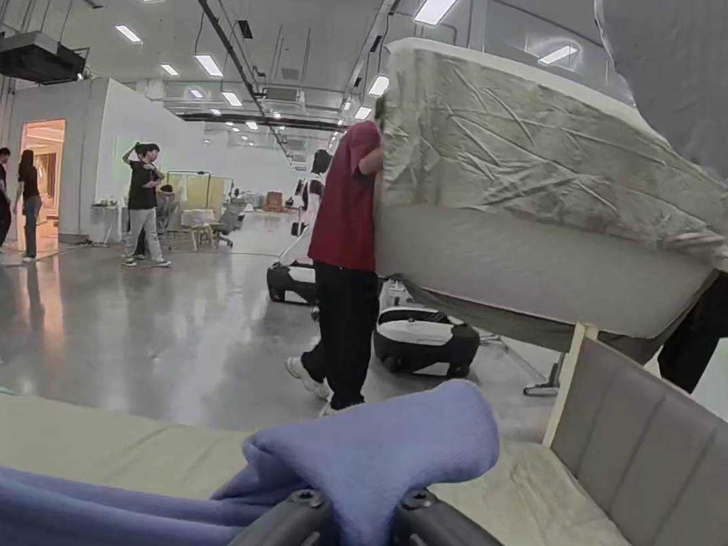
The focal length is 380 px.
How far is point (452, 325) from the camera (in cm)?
261.4
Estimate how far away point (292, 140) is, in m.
7.324
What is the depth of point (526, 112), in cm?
113.9
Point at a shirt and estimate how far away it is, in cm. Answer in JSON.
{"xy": [343, 226], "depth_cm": 167.1}
